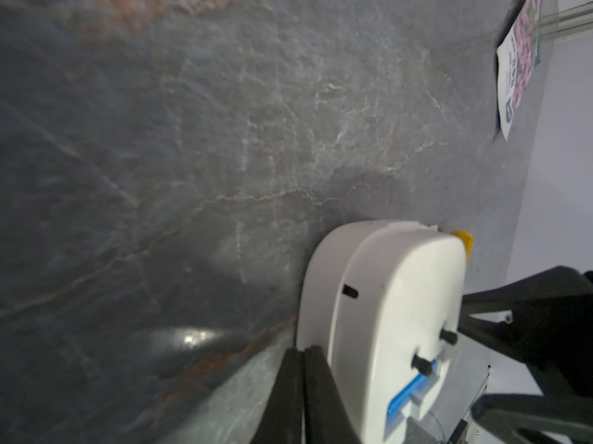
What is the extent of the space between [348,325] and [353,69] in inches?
4.03

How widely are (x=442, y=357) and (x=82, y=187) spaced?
166 mm

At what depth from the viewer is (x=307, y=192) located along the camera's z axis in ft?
0.343

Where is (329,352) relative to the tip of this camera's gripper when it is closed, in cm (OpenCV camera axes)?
(1.1, -0.3, 0.0)

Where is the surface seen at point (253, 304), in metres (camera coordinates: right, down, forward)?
(-0.016, 0.029, 0.095)

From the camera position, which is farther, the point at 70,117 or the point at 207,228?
the point at 207,228

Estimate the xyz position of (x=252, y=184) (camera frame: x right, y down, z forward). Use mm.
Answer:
(-15, -12, 87)

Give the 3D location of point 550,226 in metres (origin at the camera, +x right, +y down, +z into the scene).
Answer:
(0.510, 0.008, 0.492)

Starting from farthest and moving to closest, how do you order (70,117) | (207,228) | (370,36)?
(370,36)
(207,228)
(70,117)

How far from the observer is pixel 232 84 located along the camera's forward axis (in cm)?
7.7

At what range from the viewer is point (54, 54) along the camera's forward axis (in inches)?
2.04

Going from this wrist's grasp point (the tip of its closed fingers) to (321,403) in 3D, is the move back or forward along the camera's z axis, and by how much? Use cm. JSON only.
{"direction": "back", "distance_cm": 3.0}

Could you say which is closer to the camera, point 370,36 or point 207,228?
point 207,228

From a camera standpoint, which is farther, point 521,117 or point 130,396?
point 521,117

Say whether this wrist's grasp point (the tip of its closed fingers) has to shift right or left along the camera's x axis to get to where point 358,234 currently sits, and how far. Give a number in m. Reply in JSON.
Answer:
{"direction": "right", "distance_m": 0.026}

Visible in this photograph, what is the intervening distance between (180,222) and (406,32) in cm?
14.9

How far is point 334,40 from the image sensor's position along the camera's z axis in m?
0.101

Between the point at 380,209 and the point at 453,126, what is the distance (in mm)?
114

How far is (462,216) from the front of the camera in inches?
9.83

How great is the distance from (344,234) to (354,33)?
0.083 meters

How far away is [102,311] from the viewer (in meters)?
0.064

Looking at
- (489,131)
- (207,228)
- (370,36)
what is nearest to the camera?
(207,228)

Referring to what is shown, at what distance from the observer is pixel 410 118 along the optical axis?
15.1cm

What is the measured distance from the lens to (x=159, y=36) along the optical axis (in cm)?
6.3

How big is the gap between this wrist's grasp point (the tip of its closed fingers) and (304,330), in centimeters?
1.3

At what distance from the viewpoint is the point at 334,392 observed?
70 millimetres
